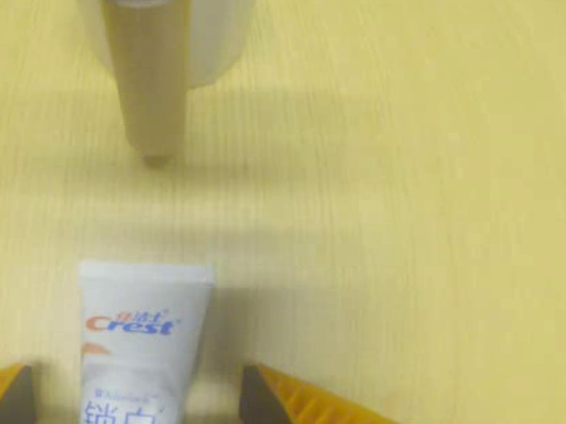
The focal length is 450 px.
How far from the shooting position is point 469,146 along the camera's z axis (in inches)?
8.05

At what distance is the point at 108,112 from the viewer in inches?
6.62

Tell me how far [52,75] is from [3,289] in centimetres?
10.9

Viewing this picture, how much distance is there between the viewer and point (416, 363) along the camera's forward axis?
0.558ft

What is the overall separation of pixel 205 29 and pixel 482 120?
15.2cm

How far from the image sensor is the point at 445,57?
219 mm

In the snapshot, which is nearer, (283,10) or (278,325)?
(278,325)

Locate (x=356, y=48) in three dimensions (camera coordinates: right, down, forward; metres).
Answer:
(0.042, -0.090, 0.206)

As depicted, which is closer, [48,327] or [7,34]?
[48,327]

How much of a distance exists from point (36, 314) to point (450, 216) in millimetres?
179

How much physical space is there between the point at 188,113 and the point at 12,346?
0.13 meters

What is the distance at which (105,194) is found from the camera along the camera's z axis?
158 mm

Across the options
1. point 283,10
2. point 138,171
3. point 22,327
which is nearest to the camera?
point 22,327

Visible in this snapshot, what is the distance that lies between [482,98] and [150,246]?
19.1 cm

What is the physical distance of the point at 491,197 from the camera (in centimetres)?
20.0

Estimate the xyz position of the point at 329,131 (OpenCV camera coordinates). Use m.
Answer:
(0.021, -0.039, 0.188)

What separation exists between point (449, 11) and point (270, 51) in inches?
5.20

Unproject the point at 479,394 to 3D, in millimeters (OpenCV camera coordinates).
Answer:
(100, 95, 174)

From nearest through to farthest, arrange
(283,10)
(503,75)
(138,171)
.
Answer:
(138,171) < (283,10) < (503,75)

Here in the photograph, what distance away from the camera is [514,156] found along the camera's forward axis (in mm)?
211

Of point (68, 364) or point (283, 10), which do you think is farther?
point (283, 10)

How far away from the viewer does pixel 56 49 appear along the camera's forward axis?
0.17 meters

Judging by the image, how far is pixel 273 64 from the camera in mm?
192
